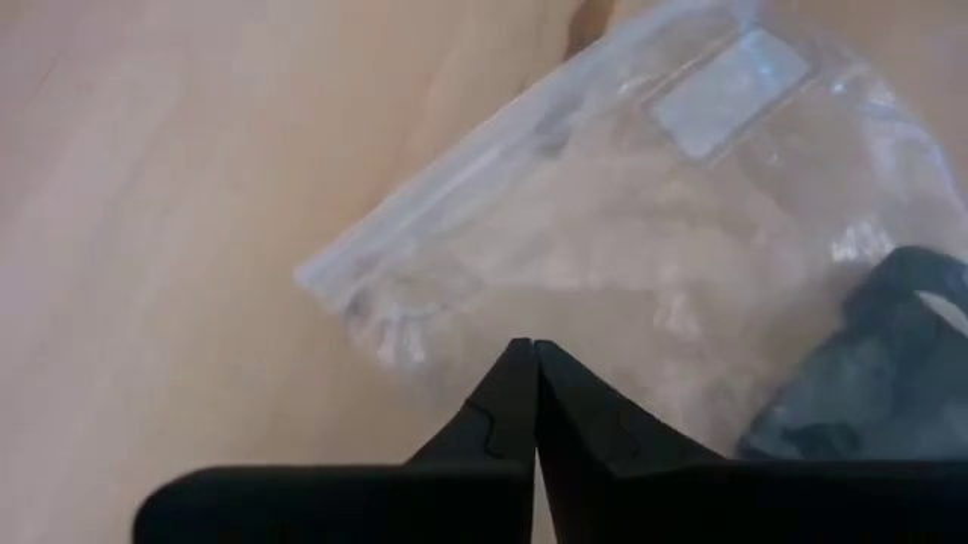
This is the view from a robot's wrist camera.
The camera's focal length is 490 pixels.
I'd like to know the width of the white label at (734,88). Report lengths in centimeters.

2.2 cm

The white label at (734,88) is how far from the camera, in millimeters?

149 mm

